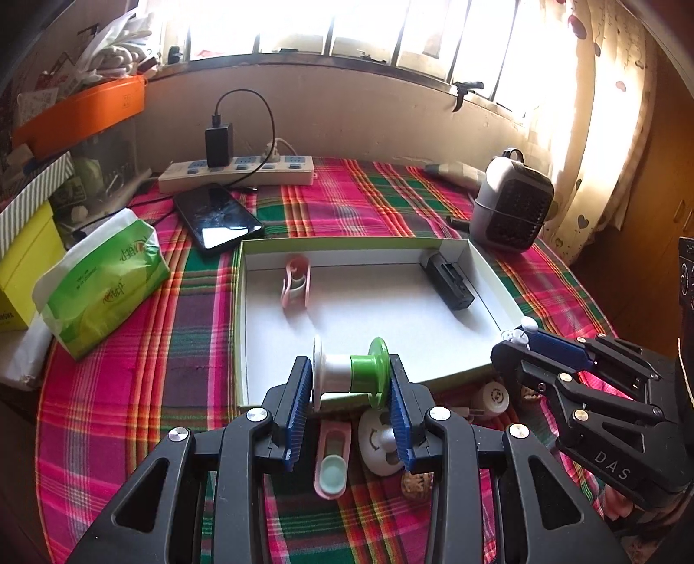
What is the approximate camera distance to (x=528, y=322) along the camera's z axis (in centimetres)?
12.9

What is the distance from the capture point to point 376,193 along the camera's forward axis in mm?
405

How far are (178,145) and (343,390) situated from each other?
0.564 meters

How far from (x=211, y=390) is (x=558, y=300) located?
1.408 feet

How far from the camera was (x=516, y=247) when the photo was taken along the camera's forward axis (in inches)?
13.19

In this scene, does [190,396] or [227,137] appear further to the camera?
[227,137]

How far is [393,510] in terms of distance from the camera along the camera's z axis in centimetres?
12.5

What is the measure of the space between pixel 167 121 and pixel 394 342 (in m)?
0.563

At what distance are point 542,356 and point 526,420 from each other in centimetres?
11.3

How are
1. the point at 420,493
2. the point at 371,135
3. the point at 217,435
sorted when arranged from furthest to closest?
the point at 371,135 > the point at 420,493 > the point at 217,435

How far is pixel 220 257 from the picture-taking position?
0.249m

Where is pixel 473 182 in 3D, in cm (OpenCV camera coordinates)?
(25.6, -22.7, 46.3)

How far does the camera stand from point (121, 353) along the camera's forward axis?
15.8cm

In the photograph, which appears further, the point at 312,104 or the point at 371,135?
the point at 371,135

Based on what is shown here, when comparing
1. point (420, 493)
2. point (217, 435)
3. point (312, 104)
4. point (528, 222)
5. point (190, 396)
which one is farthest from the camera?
point (312, 104)

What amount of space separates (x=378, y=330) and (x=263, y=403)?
143 mm

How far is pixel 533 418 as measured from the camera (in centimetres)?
17.6

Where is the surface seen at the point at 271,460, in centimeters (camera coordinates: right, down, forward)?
(-2.2, 4.8, 6.5)

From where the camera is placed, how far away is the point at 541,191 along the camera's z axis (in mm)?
272

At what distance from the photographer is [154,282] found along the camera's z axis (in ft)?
0.645

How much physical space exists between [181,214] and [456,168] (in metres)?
0.501

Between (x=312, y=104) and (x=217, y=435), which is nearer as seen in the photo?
(x=217, y=435)

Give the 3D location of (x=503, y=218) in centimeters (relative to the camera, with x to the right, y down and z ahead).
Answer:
(21.1, -10.2, 30.5)
